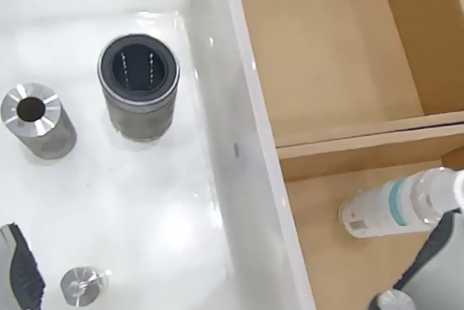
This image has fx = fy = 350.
Question: Distance of the small silver stud @ (82, 285) from the lens? Answer in a sentence.
Answer: The camera sees the small silver stud @ (82, 285) at a depth of 0.217 m.

Question: I'm about to grab the small silver stud @ (82, 285). How wide is it? Answer in a sentence.
Answer: A grasp on the small silver stud @ (82, 285) requires a jaw opening of about 0.026 m.

Question: How far is the white spray bottle @ (421, 198) from me, looking through this camera? Answer in a sentence.
Answer: The distance from the camera to the white spray bottle @ (421, 198) is 0.208 m.

Question: Give the 3D distance separating the white spray bottle @ (421, 198) and the small silver stud @ (82, 285). Answer in a sentence.
Answer: From the white spray bottle @ (421, 198) to the small silver stud @ (82, 285) it is 0.215 m.

